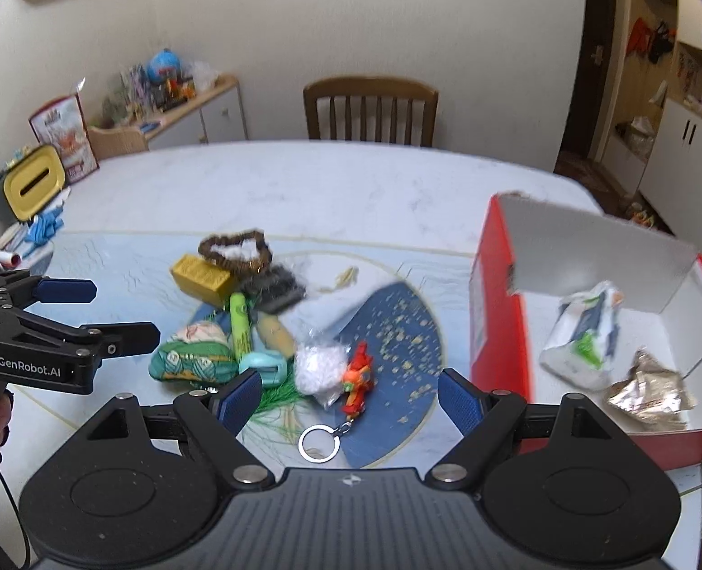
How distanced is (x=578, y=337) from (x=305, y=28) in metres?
1.24

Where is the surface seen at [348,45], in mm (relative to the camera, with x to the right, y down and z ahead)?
(-7, -846, 977)

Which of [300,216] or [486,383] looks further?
[300,216]

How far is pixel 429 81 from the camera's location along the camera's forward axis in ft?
3.39

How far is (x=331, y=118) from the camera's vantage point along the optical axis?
3.585 ft

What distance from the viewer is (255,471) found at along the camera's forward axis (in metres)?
0.06

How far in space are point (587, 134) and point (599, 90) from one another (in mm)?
461

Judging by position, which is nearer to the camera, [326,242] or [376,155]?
[326,242]

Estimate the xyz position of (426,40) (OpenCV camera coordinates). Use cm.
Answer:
(26.0, -84.8, 92.3)

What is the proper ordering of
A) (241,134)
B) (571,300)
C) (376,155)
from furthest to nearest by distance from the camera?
(241,134) > (376,155) > (571,300)

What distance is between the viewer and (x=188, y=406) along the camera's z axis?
7.9 centimetres

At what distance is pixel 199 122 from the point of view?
917 mm

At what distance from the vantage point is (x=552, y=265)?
11.83 inches

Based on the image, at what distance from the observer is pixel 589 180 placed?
83.86 inches

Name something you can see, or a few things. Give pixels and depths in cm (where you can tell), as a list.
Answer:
- orange figure keychain (358, 381): 23.6 cm
- brown bead bracelet (234, 250)
- gold foil wrapper (650, 391)
- teal clip (264, 368)
- white crinkled bag (320, 364): 24.6 cm
- white packet (584, 337): 22.8 cm

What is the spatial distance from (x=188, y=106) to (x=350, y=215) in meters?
0.82

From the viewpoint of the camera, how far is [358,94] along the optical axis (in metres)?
1.01

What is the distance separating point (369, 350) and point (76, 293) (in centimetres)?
25.0
